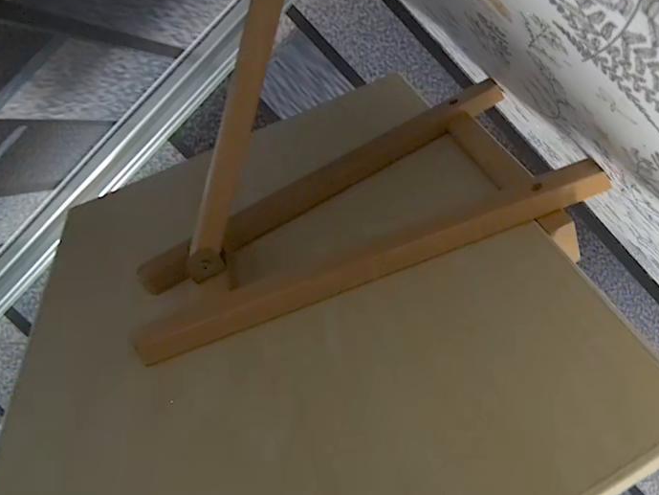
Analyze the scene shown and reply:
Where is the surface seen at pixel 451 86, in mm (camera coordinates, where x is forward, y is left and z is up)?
(715, -142, 171)

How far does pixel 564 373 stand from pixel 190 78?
1.854 feet

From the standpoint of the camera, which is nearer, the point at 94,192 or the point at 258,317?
the point at 258,317

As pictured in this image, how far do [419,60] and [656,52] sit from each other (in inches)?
23.63

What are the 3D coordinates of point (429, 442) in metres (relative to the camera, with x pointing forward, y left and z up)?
(0.274, -0.044, -0.075)

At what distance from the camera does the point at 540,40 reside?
225 mm

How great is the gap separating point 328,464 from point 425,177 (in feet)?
0.679

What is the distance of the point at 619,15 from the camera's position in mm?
135

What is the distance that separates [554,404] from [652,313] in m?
0.541

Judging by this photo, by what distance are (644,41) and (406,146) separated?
338mm

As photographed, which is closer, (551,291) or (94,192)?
(551,291)

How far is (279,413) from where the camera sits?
325 millimetres

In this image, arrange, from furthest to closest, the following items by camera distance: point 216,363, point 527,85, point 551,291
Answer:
point 216,363
point 527,85
point 551,291

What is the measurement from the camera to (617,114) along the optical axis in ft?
0.688

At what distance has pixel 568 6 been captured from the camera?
6.38 inches

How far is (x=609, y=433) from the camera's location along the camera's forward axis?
238 millimetres

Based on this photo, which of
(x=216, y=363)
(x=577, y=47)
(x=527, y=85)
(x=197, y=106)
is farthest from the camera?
(x=197, y=106)

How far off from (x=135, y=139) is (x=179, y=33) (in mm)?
131

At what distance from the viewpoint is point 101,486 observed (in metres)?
0.337

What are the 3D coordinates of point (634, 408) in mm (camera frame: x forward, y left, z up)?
(241, -122, -61)

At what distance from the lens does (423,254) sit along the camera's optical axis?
14.37 inches

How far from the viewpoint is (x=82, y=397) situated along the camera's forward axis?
0.396 meters
